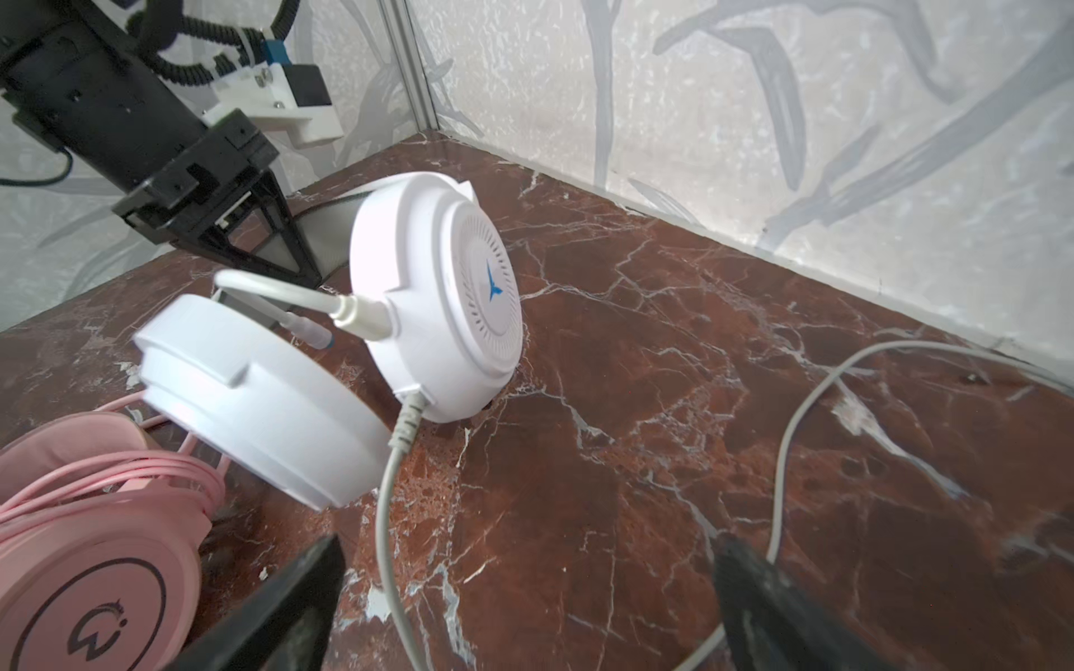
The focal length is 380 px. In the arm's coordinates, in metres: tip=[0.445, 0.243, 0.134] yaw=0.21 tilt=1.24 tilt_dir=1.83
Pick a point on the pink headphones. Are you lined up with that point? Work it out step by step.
Pink headphones: pixel (87, 552)
Spot straight below the gripper: (555, 637)
Error right in the image ≈ -0.198 m
Error up in the image ≈ 0.025 m
Image right, in the arm's axes = (cos(yaw), sin(yaw)) = (cos(0.21), sin(0.21)) = (0.978, 0.208)
Image up, in the arm's axes = (-sin(yaw), cos(yaw)) = (-0.208, 0.978)
Move = error right × image right + error up × image up = -0.198 × (0.978, 0.208) + 0.025 × (-0.208, 0.978) = (-0.199, -0.017) m
Goal = tip + move = (0.445, 0.243) + (-0.199, -0.017) = (0.246, 0.226) m
Distance to move = √((-0.199)² + (-0.017)²) = 0.200 m
Lined up (within 0.02 m)? 0.200 ≥ 0.02, so no
